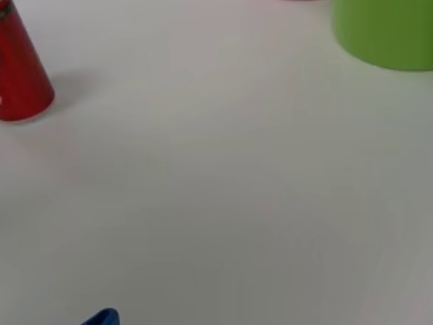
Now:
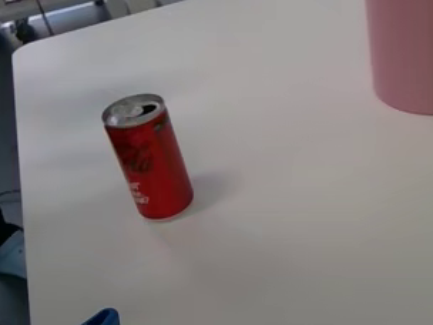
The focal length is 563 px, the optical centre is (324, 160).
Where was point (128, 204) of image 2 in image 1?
out of view
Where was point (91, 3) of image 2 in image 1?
out of view
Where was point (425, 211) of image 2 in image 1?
[301, 92]
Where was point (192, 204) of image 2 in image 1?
[54, 104]
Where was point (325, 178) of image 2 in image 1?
[197, 68]
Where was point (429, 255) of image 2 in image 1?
[308, 132]
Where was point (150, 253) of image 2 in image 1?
[11, 157]
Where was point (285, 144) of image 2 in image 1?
[151, 36]
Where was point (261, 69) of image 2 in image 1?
out of view
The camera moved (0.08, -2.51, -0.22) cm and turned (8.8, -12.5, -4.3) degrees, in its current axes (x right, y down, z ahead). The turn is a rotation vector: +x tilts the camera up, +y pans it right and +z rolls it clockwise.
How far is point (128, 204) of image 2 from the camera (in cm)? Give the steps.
In image 1: out of view, so can't triangulate
Depth ≈ 52.4 cm
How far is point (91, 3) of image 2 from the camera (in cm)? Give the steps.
In image 1: out of view, so can't triangulate
Depth ≈ 347.4 cm
